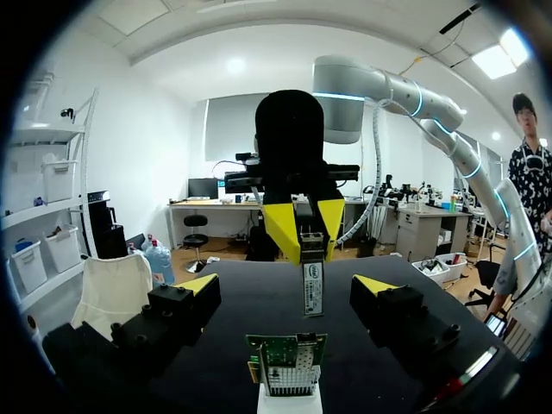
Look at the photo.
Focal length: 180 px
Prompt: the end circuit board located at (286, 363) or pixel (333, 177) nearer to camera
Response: end circuit board located at (286, 363)

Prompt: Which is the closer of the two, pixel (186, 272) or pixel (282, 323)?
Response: pixel (282, 323)

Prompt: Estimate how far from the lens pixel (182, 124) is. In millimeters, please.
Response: 2491

